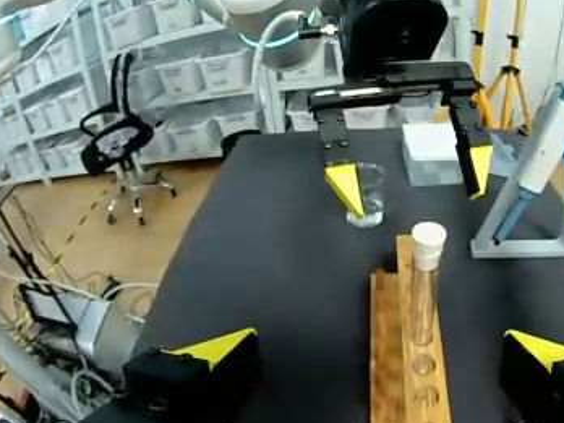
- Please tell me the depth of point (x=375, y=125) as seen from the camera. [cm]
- 196 cm from the camera.
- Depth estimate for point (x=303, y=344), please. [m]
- Approximately 0.39 m.
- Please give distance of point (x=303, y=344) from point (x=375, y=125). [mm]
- 1787 mm or so.
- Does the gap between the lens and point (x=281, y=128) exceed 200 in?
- no
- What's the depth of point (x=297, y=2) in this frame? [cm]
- Around 33 cm.
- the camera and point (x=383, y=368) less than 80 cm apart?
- yes
